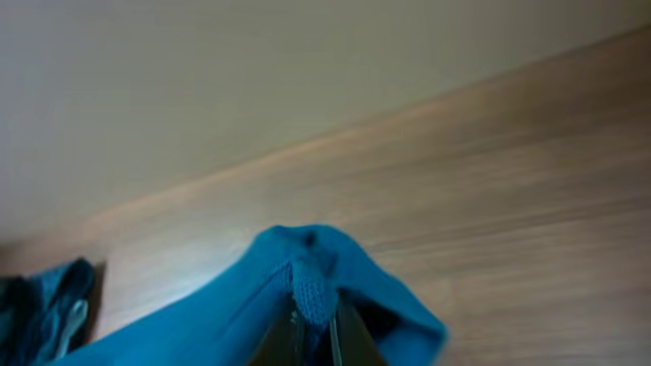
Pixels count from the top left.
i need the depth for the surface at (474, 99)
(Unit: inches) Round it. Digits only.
20
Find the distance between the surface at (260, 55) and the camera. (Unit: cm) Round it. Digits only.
43
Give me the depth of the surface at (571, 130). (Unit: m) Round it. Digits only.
0.44
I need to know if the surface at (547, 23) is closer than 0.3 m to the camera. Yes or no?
No
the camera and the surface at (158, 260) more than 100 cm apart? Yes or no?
No
